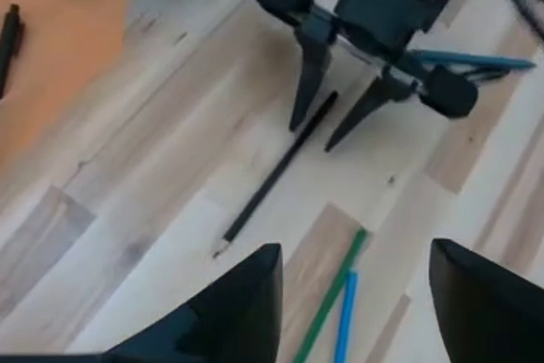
**Question:** To stop the black pen at [12, 28] from being pushed sideways into the thin blue colored pencil at [350, 292], which side of the black pen at [12, 28] should a stopper go on, left or right, as the camera sees it?
**Answer:** right

**Question:** Shifting the thin blue colored pencil at [350, 292] which way, left or right in the camera view, would widen the horizontal gap between it and the black pen at [12, 28]?
**Answer:** right

**Question:** Turn the image a quarter turn anticlockwise: which of the black pen at [12, 28] or the thin blue colored pencil at [350, 292] is then nearer the right-hand edge?
**Answer:** the thin blue colored pencil

